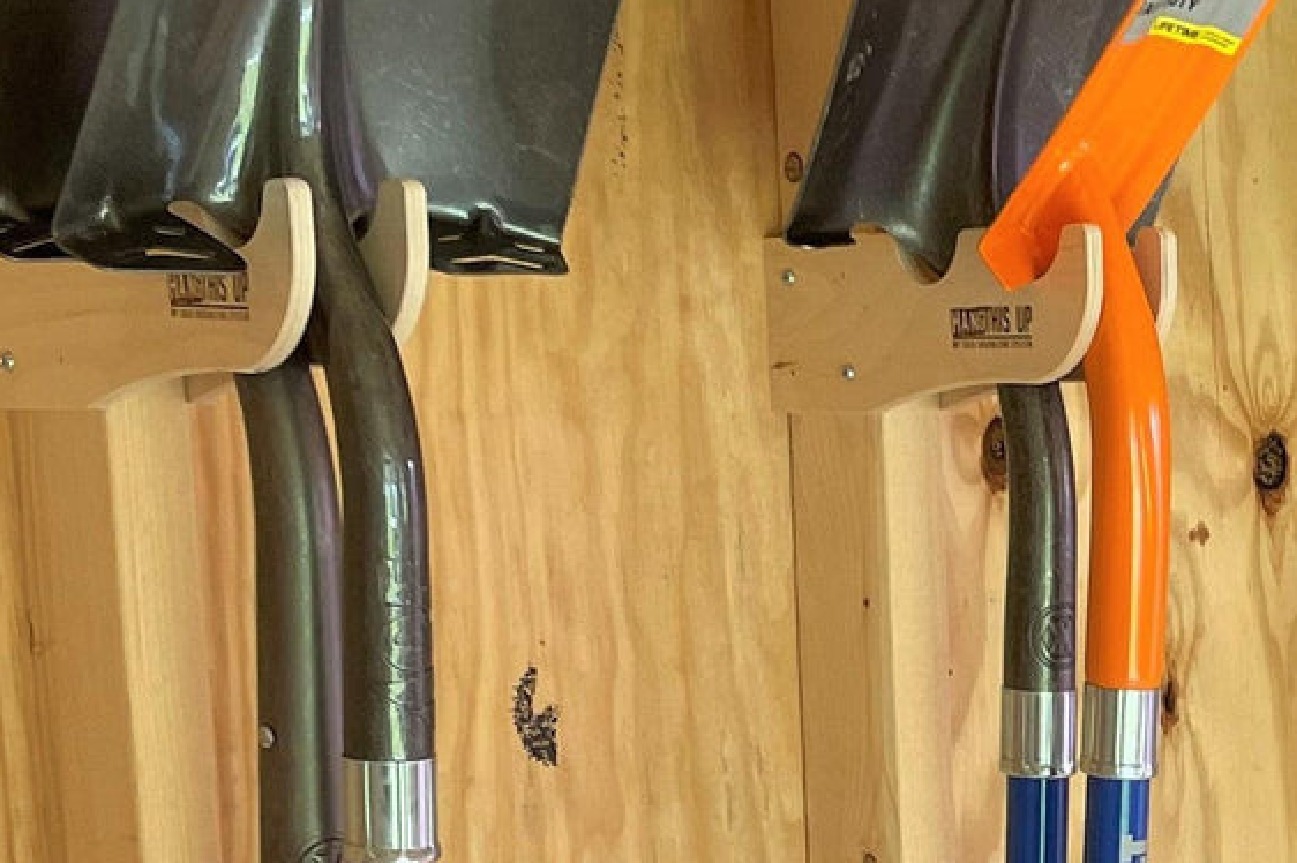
Would you mind estimating how wide the orange shovel handle at (1125, 483) is, in feet?
Probably around 0.1ft.

Distance of the orange shovel handle at (1125, 483) from the lens, in feet?
That's 5.4ft.

